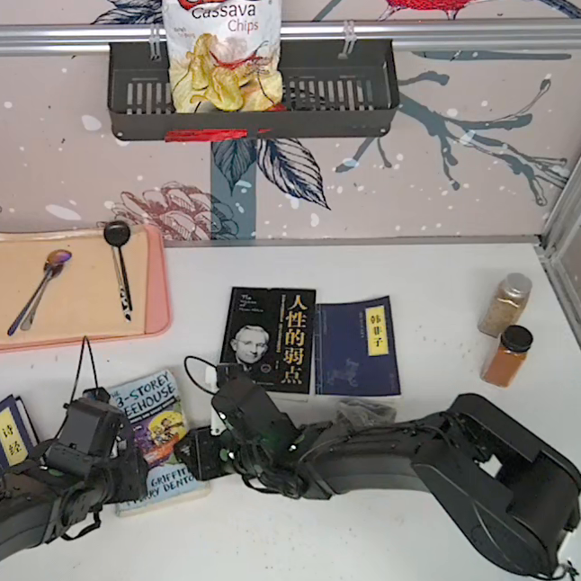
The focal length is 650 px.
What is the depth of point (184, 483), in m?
0.911
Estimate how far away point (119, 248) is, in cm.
122.6
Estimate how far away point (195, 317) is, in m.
1.116
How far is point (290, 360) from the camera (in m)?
1.043
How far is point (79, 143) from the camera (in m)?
1.112
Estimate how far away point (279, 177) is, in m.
1.200
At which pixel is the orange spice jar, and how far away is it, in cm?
(503, 366), 99.5 cm
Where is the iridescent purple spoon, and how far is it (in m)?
(56, 259), 1.205 m
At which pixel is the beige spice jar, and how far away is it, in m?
(505, 304), 1.034 m
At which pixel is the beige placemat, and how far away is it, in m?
(30, 285), 1.168 m
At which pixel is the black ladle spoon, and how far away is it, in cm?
(117, 234), 123.0 cm
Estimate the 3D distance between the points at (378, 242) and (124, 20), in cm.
61.0
